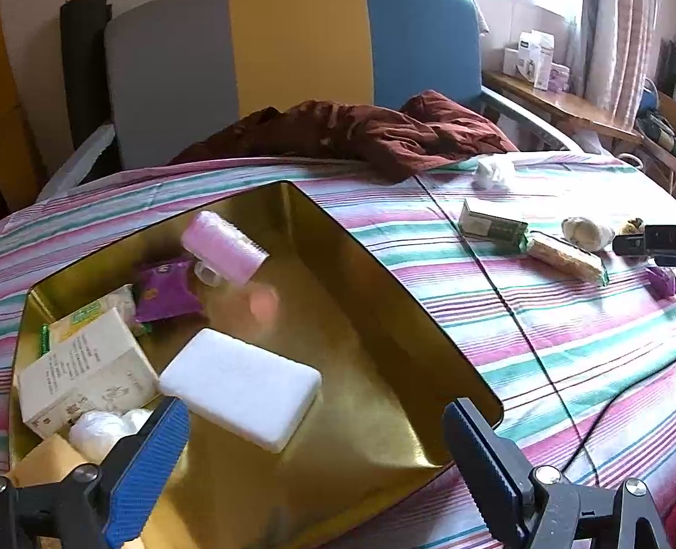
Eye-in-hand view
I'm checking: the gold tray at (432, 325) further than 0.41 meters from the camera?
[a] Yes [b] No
b
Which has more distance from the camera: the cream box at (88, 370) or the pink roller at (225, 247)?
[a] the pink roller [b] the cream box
a
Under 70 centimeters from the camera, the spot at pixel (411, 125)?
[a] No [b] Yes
b
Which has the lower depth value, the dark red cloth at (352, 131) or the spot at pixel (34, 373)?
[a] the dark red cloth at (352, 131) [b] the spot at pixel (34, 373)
b
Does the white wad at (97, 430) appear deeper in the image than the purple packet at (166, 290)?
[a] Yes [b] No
b
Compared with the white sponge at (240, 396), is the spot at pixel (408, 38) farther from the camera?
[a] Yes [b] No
a
